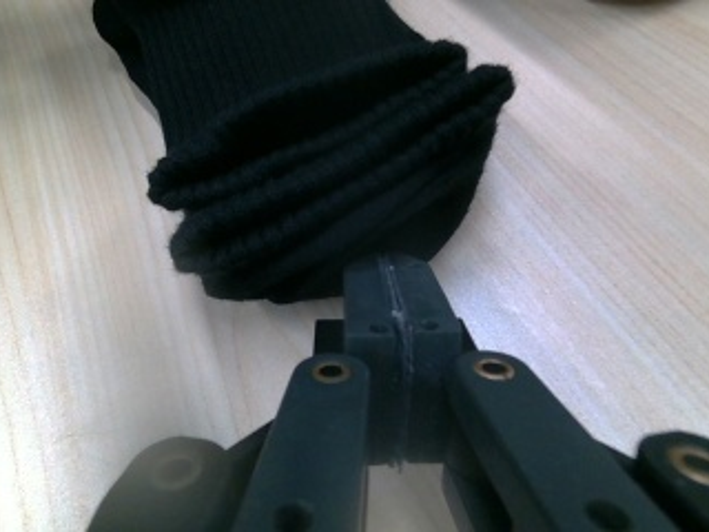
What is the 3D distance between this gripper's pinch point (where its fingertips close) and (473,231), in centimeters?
3.0

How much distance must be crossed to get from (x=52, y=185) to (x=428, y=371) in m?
0.144

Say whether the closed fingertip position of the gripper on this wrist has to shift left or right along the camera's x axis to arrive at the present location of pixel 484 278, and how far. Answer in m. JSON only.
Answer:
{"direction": "right", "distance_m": 0.025}

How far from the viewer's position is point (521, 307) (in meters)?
0.112

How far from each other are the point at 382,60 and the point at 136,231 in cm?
9.0

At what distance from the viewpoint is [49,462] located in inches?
4.35

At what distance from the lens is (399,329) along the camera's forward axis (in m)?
0.074

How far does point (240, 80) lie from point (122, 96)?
0.054 metres

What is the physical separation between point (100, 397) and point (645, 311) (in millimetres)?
129

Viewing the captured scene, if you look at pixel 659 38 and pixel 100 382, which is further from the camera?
pixel 659 38

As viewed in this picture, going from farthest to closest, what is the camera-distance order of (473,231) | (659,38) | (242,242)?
(659,38), (473,231), (242,242)

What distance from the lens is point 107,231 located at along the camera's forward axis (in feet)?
0.463

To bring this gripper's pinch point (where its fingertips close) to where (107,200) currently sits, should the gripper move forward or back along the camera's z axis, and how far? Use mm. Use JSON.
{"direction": "forward", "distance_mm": 34}

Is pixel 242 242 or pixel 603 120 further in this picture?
pixel 603 120

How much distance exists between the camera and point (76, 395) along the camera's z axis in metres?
0.118

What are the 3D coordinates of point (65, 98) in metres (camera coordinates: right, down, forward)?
(-0.107, -0.062, 0.174)

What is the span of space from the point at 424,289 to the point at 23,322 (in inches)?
4.52

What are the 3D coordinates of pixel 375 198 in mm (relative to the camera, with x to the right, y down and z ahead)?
(4, -14, 103)

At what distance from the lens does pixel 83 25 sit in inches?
7.66

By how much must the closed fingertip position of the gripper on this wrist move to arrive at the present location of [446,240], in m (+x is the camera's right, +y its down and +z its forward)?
(0.017, -0.013, 0.008)

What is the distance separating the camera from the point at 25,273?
139 mm

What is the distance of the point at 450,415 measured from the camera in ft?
0.239

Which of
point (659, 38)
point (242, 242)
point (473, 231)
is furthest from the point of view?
point (659, 38)

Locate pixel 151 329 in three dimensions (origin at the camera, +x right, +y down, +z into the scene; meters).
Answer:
(-0.053, 0.016, 0.123)

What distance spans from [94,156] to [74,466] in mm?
98

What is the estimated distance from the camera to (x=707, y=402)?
97mm

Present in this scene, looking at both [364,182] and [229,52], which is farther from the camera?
[229,52]
